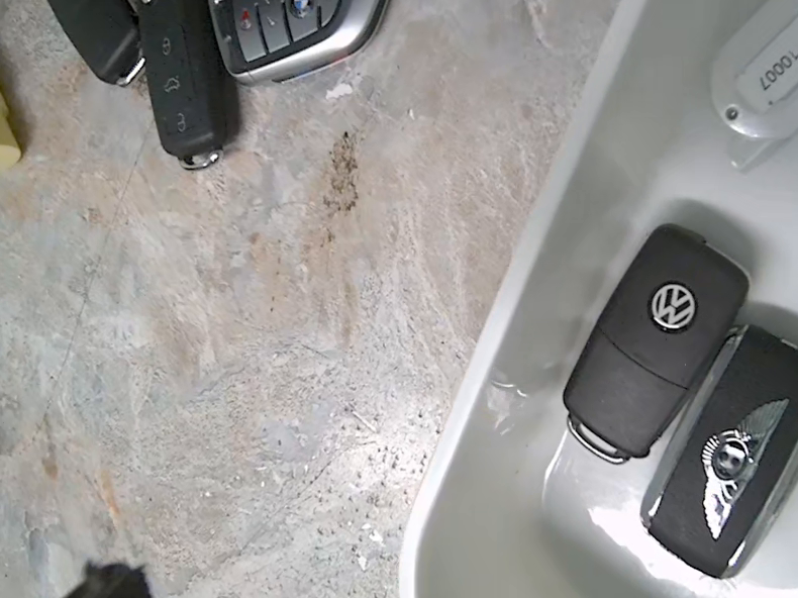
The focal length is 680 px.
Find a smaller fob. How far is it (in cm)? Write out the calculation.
Position in the image: (674, 304)
Edges: (587, 448), (711, 248)
Span in pixels = sqrt((711 - 587)^2 + (448 - 248)^2) = 235 px
Actual span ≈ 6.8 cm
Distance = focal length * actual span / span in pixels = 680 * 6.8 / 235 = 19.7 cm
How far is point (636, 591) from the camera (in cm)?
21.9
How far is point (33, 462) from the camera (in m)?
0.326
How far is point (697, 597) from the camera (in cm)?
21.2
